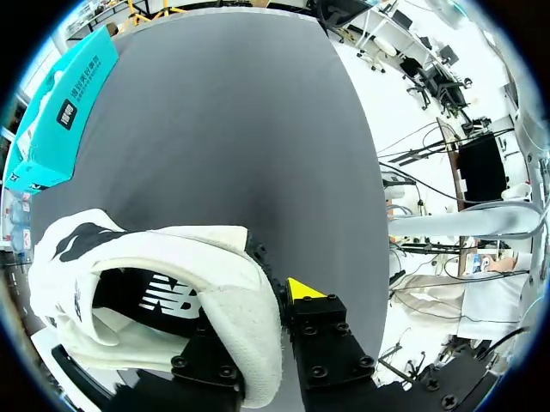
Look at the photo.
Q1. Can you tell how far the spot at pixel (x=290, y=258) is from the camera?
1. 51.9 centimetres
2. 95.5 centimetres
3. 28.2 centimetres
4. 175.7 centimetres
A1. 3. 28.2 centimetres

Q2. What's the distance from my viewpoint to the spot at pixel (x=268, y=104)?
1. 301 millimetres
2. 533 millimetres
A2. 1. 301 millimetres

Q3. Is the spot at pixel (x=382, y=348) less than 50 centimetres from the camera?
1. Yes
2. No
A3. 2. No

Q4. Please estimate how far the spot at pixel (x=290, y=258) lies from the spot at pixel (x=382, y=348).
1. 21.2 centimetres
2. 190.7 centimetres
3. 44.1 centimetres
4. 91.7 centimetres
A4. 2. 190.7 centimetres

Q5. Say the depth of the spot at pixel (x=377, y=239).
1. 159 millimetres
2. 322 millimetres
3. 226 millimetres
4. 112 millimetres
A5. 2. 322 millimetres

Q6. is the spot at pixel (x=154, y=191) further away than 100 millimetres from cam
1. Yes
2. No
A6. 1. Yes

